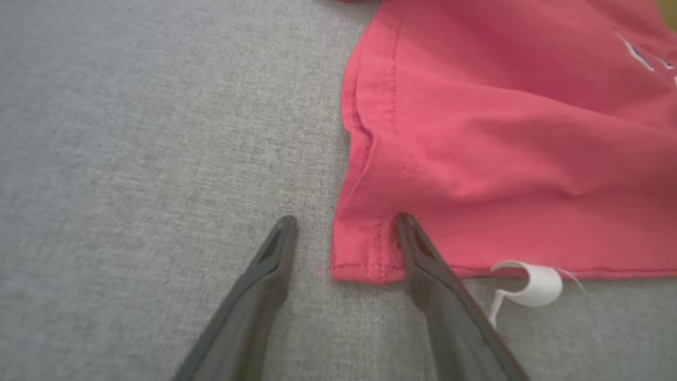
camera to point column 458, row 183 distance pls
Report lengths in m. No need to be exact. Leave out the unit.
0.11
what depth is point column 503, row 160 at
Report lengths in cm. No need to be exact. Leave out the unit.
11
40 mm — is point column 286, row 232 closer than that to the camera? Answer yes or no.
No
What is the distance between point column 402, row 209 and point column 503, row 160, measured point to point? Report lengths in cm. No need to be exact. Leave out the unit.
5
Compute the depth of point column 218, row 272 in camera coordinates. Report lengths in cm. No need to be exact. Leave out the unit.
9
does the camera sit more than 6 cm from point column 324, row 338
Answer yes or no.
Yes
